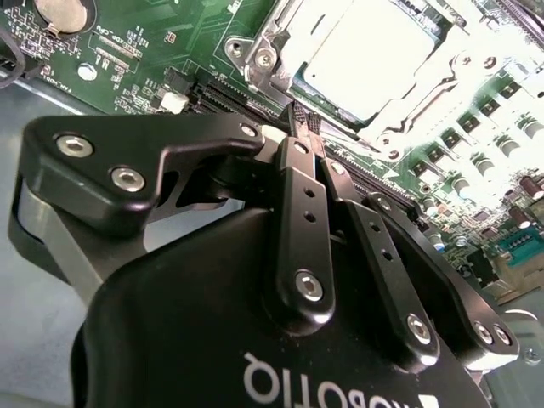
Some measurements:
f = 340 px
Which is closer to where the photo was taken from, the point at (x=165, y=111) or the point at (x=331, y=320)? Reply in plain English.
Of the point at (x=165, y=111) and the point at (x=331, y=320), the shallower in depth is the point at (x=331, y=320).
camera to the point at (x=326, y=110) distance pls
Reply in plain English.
In camera coordinates, the point at (x=326, y=110) has a depth of 159mm.
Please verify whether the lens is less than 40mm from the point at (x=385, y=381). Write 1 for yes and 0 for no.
0
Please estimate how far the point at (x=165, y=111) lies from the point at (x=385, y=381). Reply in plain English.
The real-world distance between the point at (x=165, y=111) and the point at (x=385, y=381) is approximately 133mm.
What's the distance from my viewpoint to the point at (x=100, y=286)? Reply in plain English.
In camera coordinates, the point at (x=100, y=286) has a depth of 62mm.
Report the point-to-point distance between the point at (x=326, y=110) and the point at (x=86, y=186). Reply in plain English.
The estimated distance from the point at (x=86, y=186) to the point at (x=326, y=110) is 117mm.
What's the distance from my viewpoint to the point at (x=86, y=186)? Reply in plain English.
The point at (x=86, y=186) is at a depth of 69mm.
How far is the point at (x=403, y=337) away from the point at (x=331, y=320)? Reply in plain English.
Taking depth into account, the point at (x=403, y=337) and the point at (x=331, y=320) are 15mm apart.
